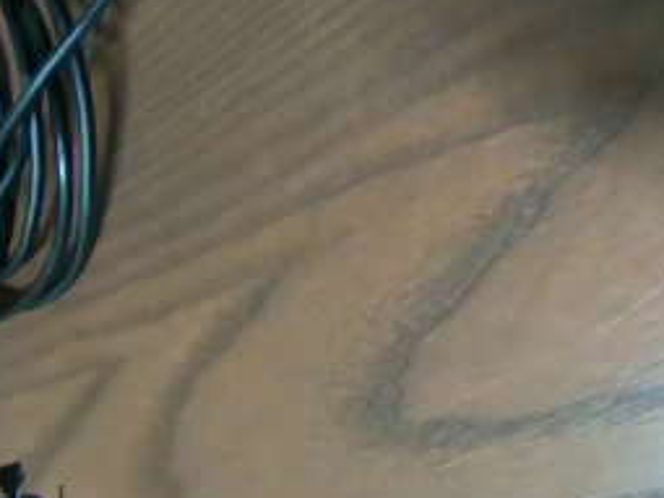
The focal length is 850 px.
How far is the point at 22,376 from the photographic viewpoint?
12.61 inches

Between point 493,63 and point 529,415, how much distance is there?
0.08 m

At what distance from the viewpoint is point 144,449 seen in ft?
0.92

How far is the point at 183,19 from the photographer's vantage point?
242mm

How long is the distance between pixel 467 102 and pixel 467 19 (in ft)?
0.06

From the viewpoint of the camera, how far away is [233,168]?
0.24 meters

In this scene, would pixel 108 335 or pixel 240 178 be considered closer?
pixel 240 178

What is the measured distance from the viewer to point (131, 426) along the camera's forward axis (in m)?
0.28

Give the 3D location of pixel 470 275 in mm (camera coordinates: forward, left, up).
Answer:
(192, -32, -6)

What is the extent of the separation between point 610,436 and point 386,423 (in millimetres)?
60

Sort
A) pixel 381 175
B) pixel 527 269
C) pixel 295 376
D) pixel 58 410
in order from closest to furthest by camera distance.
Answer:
pixel 527 269 → pixel 381 175 → pixel 295 376 → pixel 58 410

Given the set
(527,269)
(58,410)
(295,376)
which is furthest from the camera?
(58,410)

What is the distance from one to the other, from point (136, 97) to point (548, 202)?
13.6 cm

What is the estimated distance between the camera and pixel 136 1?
10.00 inches

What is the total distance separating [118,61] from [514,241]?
0.14 metres

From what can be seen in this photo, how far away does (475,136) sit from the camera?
186 mm

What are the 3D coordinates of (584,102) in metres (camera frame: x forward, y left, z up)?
(0.168, -0.052, 0.030)

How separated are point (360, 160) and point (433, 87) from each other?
0.090 ft

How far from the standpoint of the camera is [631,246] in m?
0.17

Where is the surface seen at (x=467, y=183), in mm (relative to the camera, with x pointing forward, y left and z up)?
(189, -31, 15)

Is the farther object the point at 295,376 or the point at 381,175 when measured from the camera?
the point at 295,376

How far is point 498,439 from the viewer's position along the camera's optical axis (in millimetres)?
192

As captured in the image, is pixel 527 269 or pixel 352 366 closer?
pixel 527 269
